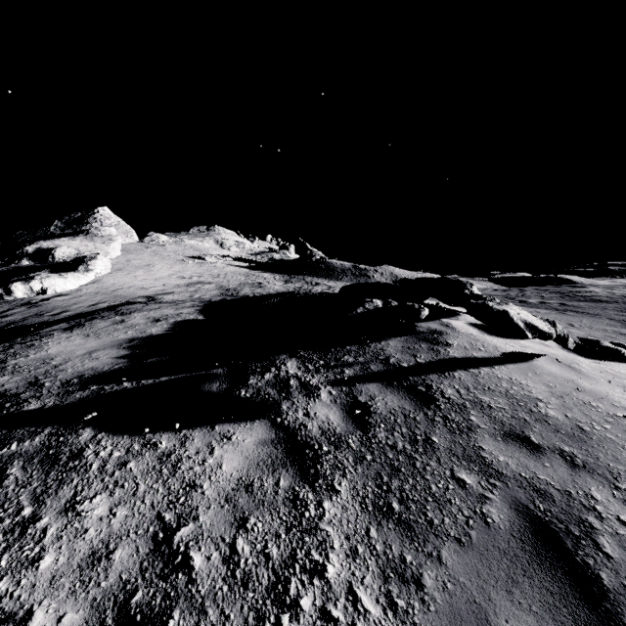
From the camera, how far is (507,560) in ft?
8.47

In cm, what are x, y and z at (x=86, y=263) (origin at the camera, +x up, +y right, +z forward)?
(399, -1829, 2528)

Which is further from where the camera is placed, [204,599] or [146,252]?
[146,252]

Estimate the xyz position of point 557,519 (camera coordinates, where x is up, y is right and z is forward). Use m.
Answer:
(-1.91, 2.25, 2.88)

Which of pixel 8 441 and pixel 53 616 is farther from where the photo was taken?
pixel 8 441

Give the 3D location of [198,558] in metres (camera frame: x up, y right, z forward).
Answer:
(-1.91, -0.90, 2.45)

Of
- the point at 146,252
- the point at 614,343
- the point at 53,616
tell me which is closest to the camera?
the point at 53,616

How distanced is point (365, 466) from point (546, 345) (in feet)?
18.7

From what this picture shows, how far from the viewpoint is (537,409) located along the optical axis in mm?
4336

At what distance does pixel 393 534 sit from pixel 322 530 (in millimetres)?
647

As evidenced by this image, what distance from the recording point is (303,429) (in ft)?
13.1

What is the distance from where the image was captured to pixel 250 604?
2209mm

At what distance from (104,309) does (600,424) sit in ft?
44.0

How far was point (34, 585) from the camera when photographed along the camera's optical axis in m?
2.15

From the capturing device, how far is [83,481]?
292 cm

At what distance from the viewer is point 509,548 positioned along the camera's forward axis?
2672 millimetres

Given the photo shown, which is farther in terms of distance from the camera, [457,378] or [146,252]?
[146,252]

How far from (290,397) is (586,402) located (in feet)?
13.8

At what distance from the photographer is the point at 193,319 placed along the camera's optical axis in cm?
998

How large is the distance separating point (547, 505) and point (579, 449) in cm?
109

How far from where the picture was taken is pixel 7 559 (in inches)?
89.2

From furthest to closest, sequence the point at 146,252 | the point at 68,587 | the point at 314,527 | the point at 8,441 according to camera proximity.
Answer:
the point at 146,252 > the point at 8,441 > the point at 314,527 > the point at 68,587

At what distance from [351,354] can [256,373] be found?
1.91 meters
